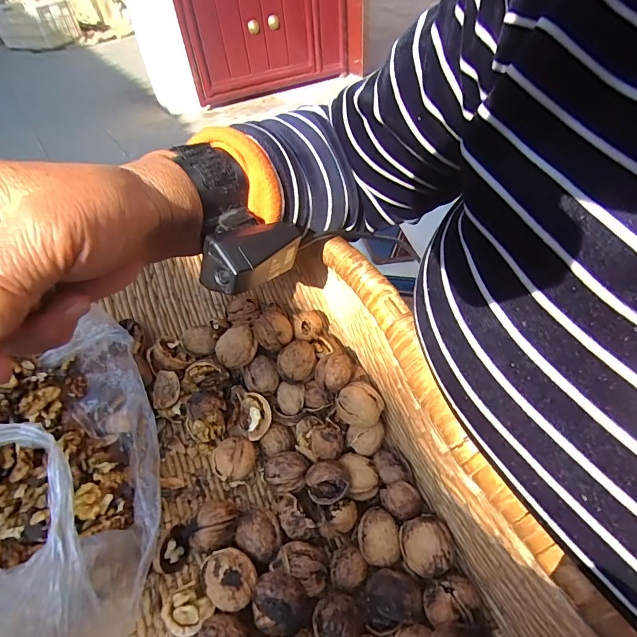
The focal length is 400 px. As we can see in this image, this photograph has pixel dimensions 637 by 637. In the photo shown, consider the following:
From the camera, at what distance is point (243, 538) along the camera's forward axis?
10.62 inches

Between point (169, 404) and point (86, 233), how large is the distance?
19.5cm

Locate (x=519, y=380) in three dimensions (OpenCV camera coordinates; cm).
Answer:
(8.3, 2.6, 16.8)

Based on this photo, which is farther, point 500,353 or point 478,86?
point 478,86

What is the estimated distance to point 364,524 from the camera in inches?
10.85

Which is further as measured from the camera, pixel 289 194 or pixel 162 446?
pixel 162 446

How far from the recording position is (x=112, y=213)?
0.572ft

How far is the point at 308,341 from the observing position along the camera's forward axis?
1.146 feet

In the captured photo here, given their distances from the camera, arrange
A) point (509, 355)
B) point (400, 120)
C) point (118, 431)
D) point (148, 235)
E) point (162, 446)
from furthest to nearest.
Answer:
point (162, 446) > point (118, 431) > point (400, 120) > point (148, 235) > point (509, 355)

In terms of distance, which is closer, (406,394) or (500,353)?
(500,353)

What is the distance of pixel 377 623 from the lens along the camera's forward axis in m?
0.253

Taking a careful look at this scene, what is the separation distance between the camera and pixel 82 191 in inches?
6.65

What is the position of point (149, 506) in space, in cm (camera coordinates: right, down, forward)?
(-10.2, 11.4, 24.4)

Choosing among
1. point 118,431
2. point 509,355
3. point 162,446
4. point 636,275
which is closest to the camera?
point 636,275

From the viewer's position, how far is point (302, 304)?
38.1 centimetres

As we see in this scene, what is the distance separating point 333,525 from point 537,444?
0.160 meters

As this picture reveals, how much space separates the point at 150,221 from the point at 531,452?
203 millimetres

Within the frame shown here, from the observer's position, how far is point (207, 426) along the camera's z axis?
0.323m

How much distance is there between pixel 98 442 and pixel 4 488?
0.055 m

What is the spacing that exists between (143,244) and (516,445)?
19.9cm

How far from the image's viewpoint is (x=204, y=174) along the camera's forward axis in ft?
0.768

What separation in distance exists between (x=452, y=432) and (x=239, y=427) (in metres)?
0.186

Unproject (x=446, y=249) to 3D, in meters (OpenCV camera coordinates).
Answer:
(0.069, -0.037, 0.218)
